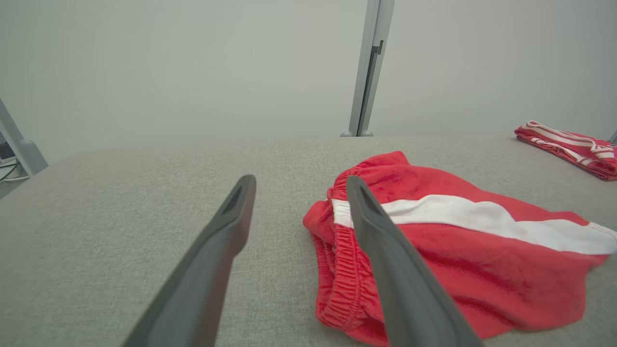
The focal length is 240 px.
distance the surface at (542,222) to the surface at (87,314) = 39.9 cm
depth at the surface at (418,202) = 18.8 cm
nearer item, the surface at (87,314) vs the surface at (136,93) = the surface at (87,314)
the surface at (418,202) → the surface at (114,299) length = 25.6 cm
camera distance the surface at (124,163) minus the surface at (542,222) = 14.4 cm
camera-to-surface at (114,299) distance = 18.3 cm
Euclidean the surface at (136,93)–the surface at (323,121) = 52.9 cm
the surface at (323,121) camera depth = 73.0 cm
